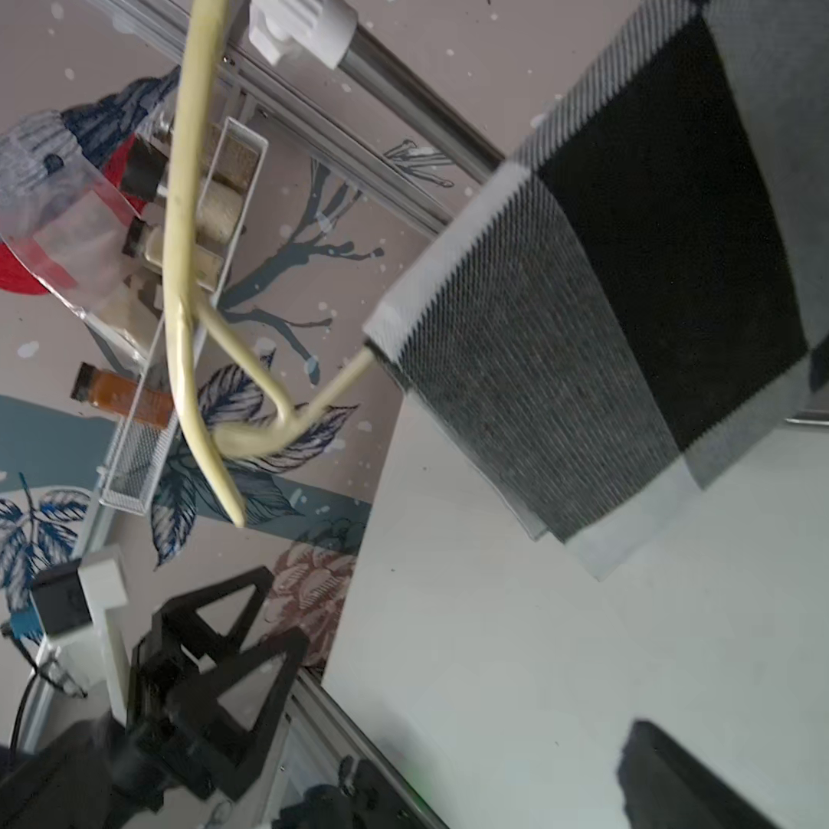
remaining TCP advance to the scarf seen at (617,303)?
It's 0.156 m.

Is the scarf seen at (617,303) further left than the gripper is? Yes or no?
No

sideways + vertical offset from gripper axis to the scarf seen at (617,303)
Move 0.105 m to the right and 0.044 m up.

